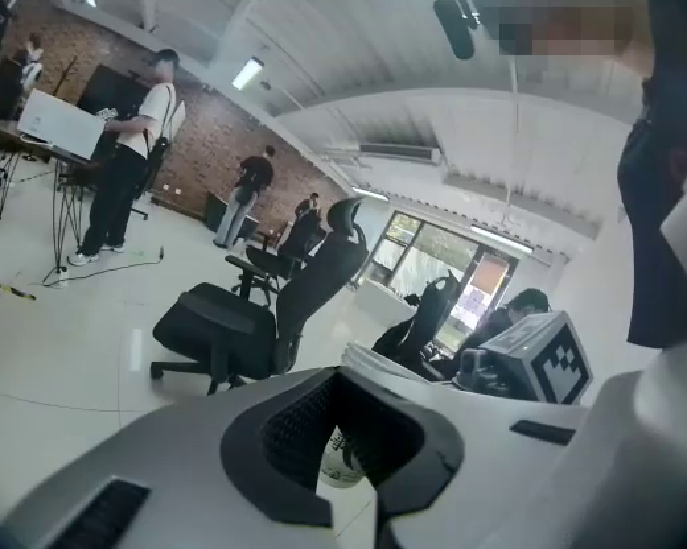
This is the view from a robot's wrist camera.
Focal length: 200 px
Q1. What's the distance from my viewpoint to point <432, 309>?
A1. 1.219 m.

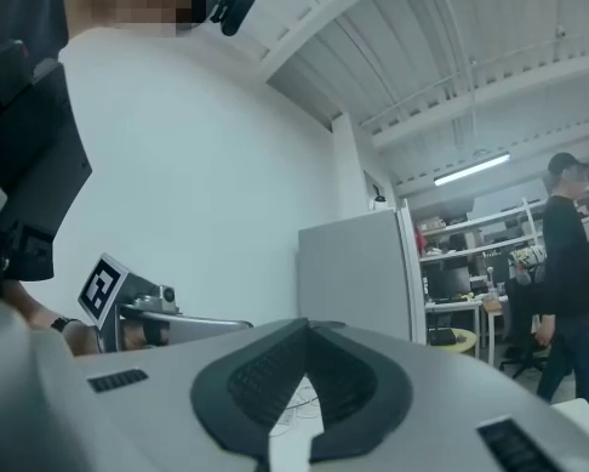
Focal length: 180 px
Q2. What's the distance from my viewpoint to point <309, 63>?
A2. 1.212 m.

